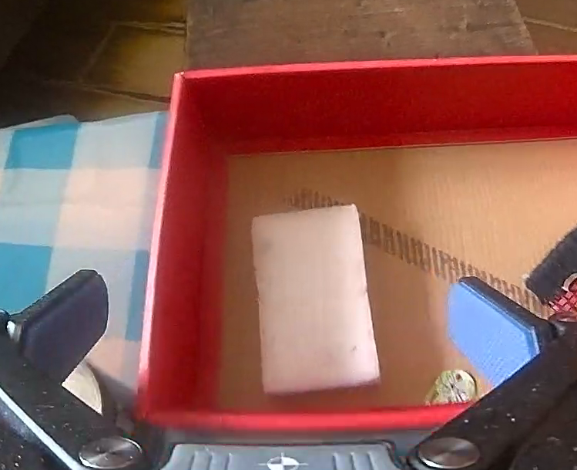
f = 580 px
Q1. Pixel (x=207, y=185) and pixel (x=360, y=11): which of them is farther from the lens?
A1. Pixel (x=360, y=11).

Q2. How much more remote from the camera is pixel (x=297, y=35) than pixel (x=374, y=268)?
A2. 97 millimetres.

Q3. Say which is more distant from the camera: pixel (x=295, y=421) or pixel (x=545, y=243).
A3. Pixel (x=545, y=243).

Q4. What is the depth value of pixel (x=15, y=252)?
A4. 340 millimetres.

